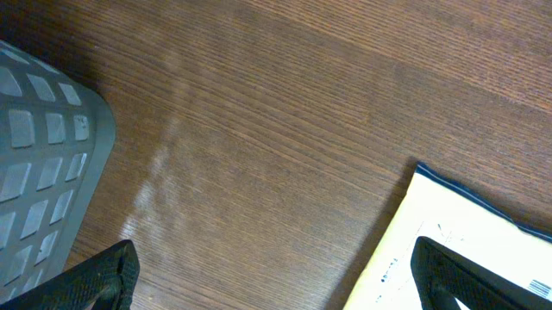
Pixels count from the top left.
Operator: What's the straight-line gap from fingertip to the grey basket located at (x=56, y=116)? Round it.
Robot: 0.17 meters
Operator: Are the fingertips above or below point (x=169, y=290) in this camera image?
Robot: above
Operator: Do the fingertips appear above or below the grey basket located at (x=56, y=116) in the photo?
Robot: below
